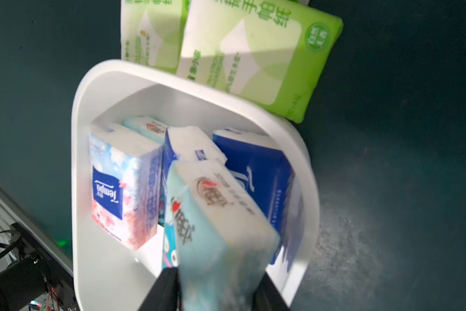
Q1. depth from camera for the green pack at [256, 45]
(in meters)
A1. 0.115 meters

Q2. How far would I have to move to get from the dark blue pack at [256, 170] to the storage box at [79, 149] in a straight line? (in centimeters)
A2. 12.5 centimeters

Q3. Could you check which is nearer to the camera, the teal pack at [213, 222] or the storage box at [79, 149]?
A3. the teal pack

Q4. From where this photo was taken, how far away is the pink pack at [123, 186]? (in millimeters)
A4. 156 millimeters

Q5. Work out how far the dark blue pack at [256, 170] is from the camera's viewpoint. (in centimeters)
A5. 13.7 centimeters

